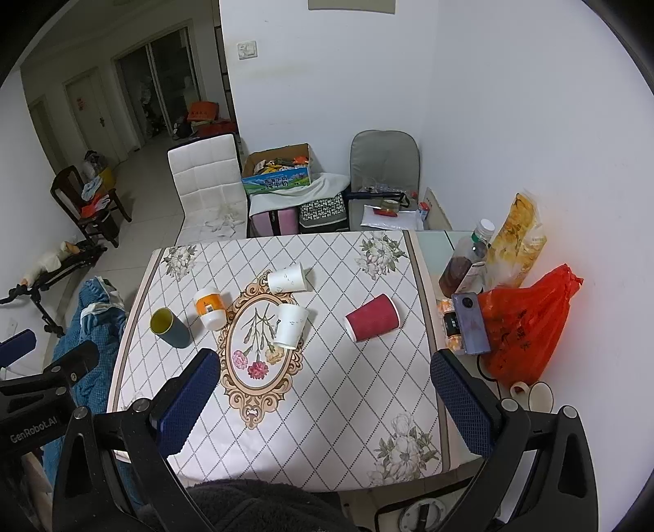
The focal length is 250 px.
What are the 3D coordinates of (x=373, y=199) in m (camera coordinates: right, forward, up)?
(0.258, 1.277, 0.413)

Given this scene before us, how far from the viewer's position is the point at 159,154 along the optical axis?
2.887m

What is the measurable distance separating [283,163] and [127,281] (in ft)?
4.999

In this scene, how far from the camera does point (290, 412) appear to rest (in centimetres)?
46.9

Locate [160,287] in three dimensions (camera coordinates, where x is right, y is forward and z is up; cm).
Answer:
(-50.4, 65.6, -3.1)

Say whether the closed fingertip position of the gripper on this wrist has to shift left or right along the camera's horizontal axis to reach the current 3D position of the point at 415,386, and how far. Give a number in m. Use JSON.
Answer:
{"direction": "right", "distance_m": 0.198}

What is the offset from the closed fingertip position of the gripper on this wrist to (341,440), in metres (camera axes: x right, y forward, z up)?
(0.032, 0.303, -0.292)

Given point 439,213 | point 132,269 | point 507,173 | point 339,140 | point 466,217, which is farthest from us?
point 132,269

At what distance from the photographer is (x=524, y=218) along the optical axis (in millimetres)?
431

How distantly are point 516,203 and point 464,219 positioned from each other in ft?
1.456

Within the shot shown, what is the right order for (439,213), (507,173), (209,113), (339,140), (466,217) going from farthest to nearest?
(209,113) → (339,140) → (439,213) → (466,217) → (507,173)

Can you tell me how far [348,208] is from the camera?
51.51 inches

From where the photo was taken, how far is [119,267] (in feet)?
5.371

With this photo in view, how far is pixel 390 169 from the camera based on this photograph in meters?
1.236

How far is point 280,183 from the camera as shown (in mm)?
1147

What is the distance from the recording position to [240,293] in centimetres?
64.3

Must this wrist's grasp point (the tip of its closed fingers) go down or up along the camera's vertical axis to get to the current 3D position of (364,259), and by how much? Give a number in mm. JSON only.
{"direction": "up", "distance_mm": 87}

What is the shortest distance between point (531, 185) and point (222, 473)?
1.005 metres

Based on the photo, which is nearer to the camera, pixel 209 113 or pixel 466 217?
pixel 466 217

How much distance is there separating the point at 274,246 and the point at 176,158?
87.8 centimetres

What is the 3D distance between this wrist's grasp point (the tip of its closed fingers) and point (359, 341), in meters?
0.425

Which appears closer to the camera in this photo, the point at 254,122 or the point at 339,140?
the point at 254,122

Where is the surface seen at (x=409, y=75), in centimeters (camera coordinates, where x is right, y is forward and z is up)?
(39.9, 85.1, 95.2)

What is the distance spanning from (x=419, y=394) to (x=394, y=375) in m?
0.074

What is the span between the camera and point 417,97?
0.944m

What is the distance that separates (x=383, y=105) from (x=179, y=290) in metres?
1.195

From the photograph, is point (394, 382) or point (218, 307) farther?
point (218, 307)
